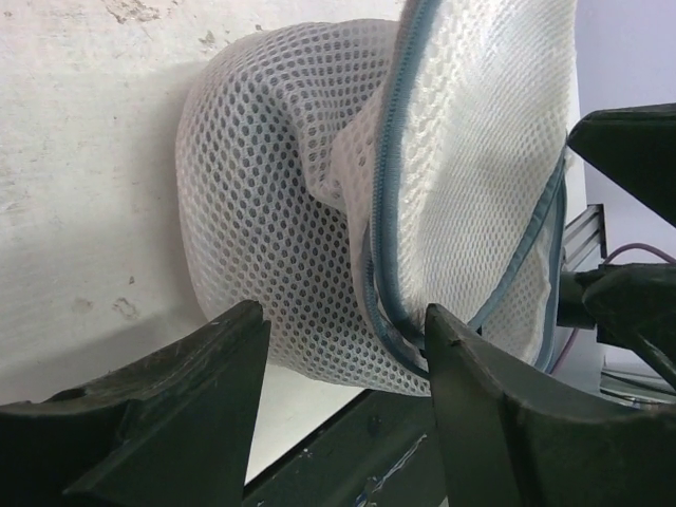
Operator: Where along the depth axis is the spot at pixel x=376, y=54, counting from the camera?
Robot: about 16.0 centimetres
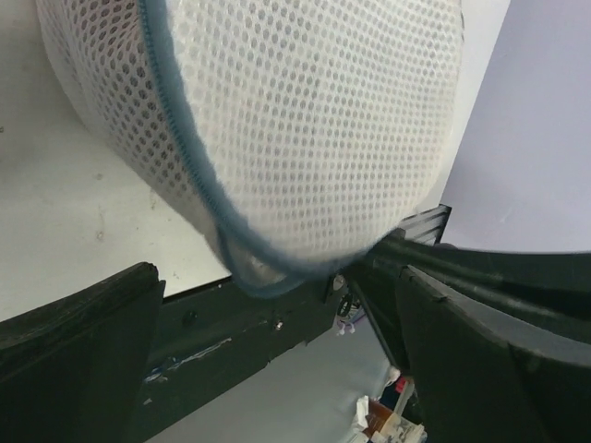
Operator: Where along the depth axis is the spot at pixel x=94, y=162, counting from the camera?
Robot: about 21.1 centimetres
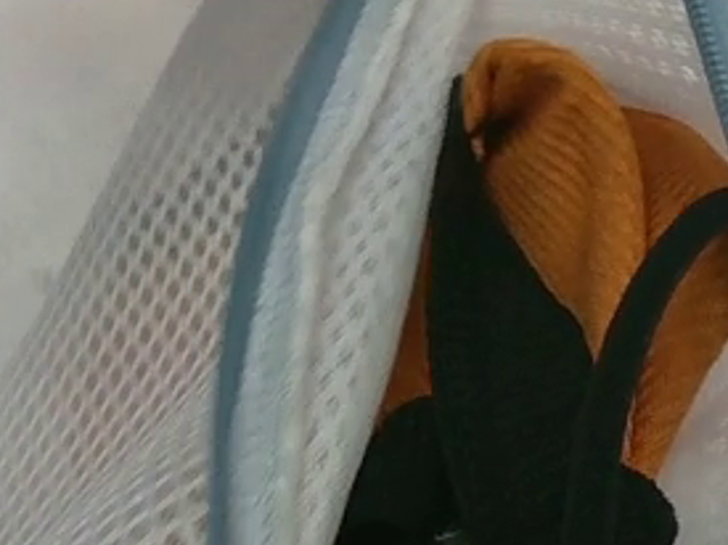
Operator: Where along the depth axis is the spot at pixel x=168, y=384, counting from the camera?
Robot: about 15.2 centimetres
